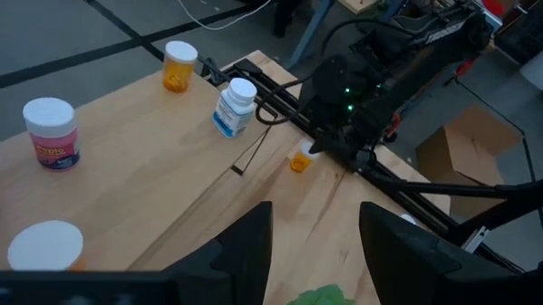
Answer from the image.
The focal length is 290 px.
Can you tell me whether moving the gripper 41cm forward would leave its fingertips short of the white bottle located at column 234, row 109?
[A] No
[B] Yes
A
Gripper fixed: must the white bottle located at column 234, row 109 move left to align with it?
[A] Yes
[B] No
B
Horizontally, is the pinkish medicine bottle located at column 47, row 112 to the left or right of the gripper in the frame?
[A] right
[B] left
B
Benchmarked against the white bottle located at column 234, row 109, is the pinkish medicine bottle located at column 47, row 112 farther or closer from the viewer's standpoint?
[A] closer
[B] farther
A
